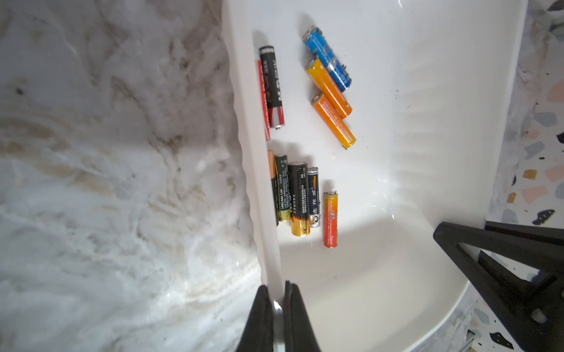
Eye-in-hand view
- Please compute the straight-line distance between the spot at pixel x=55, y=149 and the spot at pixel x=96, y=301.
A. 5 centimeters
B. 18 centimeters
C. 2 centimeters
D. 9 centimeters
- D
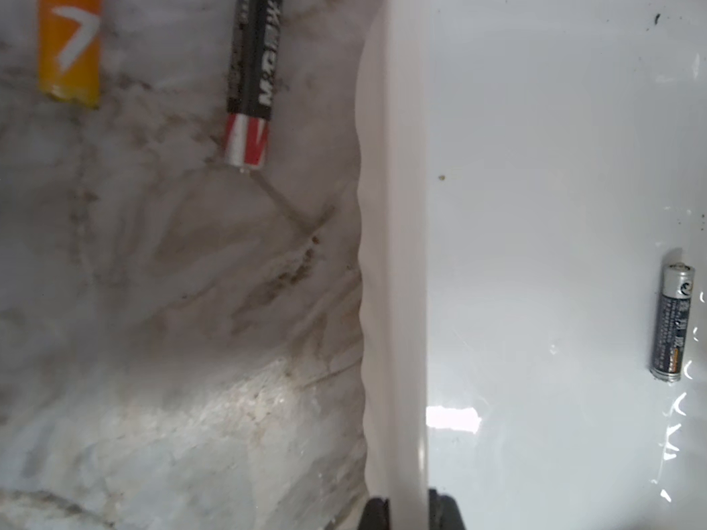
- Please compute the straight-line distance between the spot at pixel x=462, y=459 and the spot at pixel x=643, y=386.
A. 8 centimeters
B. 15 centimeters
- A
